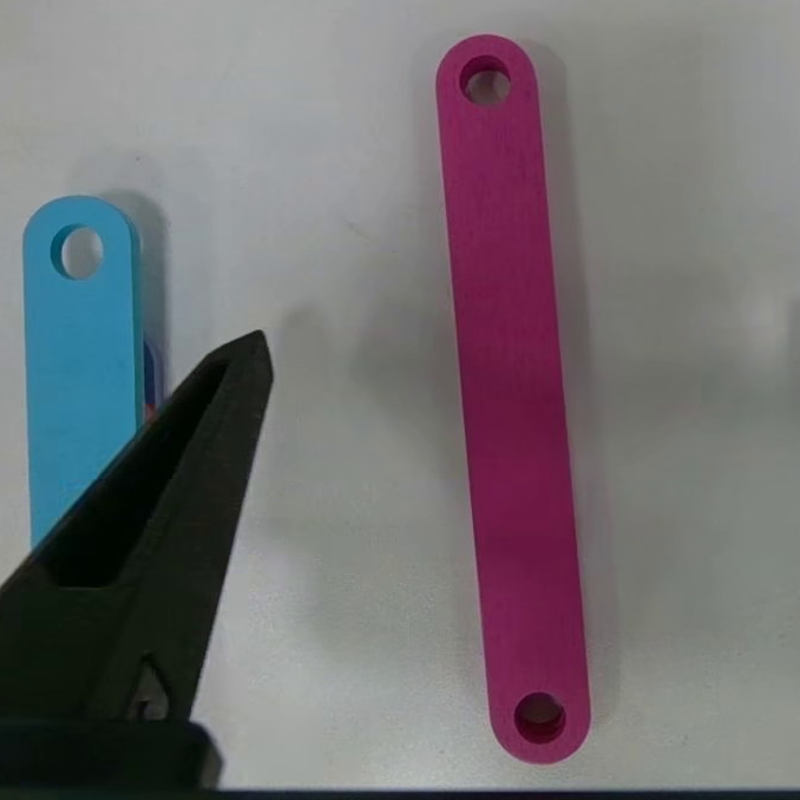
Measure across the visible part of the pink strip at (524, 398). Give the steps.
Physical size ≈ 1.8 cm
Opposite edges: (462, 403), (564, 395)
Size in the image = √((564 - 462)² + (403 - 395)²) = 102 px
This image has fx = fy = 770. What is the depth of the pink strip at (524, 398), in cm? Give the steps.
Depth = focal length · physical size / size in the image = 770 · 1.8 / 102 = 13.6 cm
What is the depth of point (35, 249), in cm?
13.4
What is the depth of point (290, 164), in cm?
14.4
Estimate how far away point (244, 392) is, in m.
0.118
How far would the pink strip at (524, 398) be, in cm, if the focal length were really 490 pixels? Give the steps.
Depth = focal length · physical size / size in the image = 490 · 1.8 / 102 = 8.6 cm
